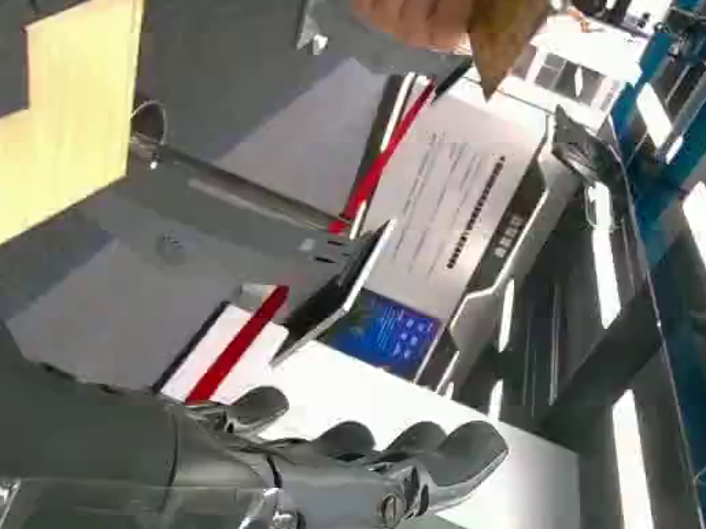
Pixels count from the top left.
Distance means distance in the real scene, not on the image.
<question>Please give distance of the spot at pixel <229, 118> from the spot at pixel <675, 436>.</question>
<answer>8.5 feet.</answer>
<question>In the actual world, the spot at pixel <183, 26> is how far from the spot at pixel <455, 214>?</question>
<answer>14.7 feet.</answer>
<question>Could you work out the distance between the spot at pixel <106, 91> and the spot at pixel <170, 340>?</question>
<answer>9.4 feet.</answer>
<question>Is the spot at pixel <229, 118> out past 4.2 feet from the camera? Yes or no?</question>
<answer>Yes.</answer>
